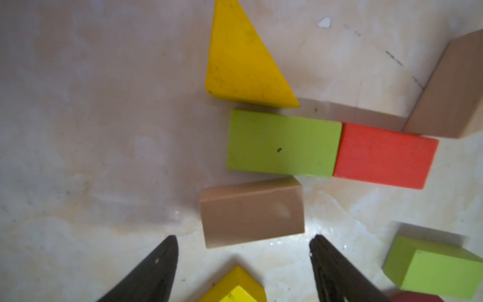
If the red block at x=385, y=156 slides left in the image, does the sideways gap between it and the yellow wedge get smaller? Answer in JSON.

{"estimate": "yes"}

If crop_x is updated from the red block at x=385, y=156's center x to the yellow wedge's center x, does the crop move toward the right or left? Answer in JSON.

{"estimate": "left"}

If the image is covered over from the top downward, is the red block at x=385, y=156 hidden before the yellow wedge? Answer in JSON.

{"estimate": "no"}

